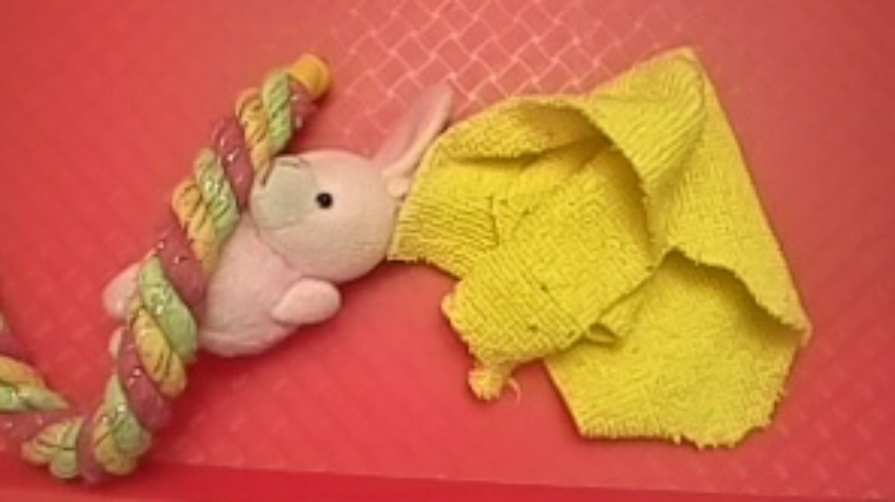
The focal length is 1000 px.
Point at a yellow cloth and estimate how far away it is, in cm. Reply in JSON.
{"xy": [600, 231], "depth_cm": 27.1}
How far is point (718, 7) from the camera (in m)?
0.287
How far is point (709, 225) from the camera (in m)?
0.268
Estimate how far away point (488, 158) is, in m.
0.280
